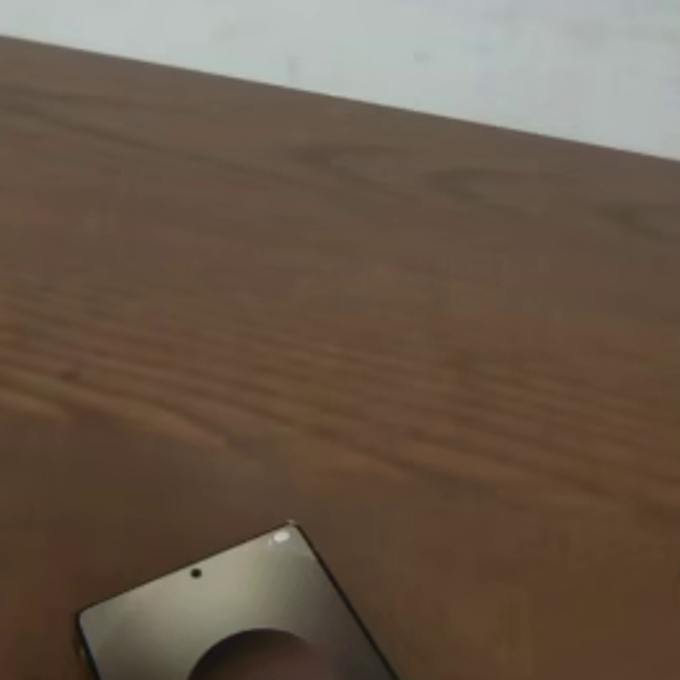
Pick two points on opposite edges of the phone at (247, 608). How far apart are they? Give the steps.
Real span: about 7.9 cm
Edge pixels: (86, 608), (352, 608)
Span in the image = 352 - 86 = 266 px
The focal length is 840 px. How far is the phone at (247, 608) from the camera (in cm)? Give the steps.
Depth = focal length * real span / span in the image = 840 * 7.9 / 266 = 24.9 cm
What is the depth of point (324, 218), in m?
0.471
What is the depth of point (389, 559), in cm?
28.6
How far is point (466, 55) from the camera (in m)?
0.597
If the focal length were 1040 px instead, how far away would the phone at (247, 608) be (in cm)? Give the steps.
Depth = focal length * real span / span in the image = 1040 * 7.9 / 266 = 30.9 cm
